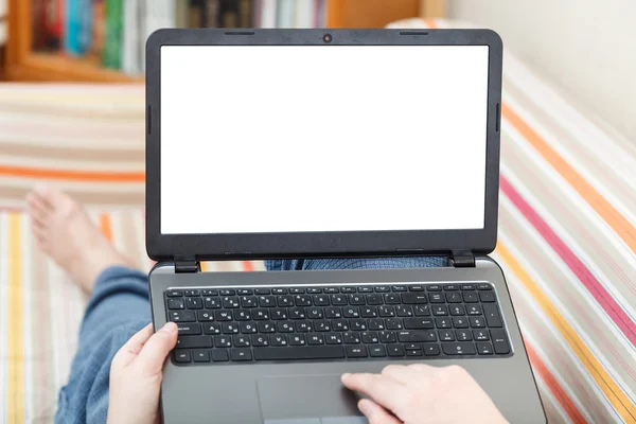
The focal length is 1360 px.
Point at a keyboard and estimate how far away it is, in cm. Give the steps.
Position in the image: (336, 324)
Edge pixels: (168, 318), (501, 321)
Size in pixels = √((501 − 168)² + (321 − 318)²) = 333 px
Physical size ≈ 34.0 cm
Depth = focal length × physical size ÷ size in pixels = 1360 × 34.0 ÷ 333 = 138.9 cm
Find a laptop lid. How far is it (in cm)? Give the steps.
Position in the image: (321, 141)
Edge pixels: (146, 147), (496, 138)
Size in pixels = √((496 − 146)² + (147 − 138)²) = 350 px
Physical size ≈ 37.8 cm
Depth = focal length × physical size ÷ size in pixels = 1360 × 37.8 ÷ 350 = 146.9 cm
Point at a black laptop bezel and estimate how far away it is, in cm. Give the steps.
Position in the image: (315, 239)
Edge pixels: (146, 159), (496, 153)
Size in pixels = √((496 − 146)² + (159 − 153)²) = 350 px
Physical size ≈ 37.6 cm
Depth = focal length × physical size ÷ size in pixels = 1360 × 37.6 ÷ 350 = 146.1 cm
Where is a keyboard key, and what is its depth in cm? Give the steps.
Position in the image: (299, 353)
Edge pixels: (254, 354), (343, 352)
Size in pixels = √((343 − 254)² + (354 − 352)²) = 89 px
Physical size ≈ 8.8 cm
Depth = focal length × physical size ÷ size in pixels = 1360 × 8.8 ÷ 89 = 134.5 cm
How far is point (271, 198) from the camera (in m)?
1.467
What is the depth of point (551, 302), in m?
1.574
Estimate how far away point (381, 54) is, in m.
1.471
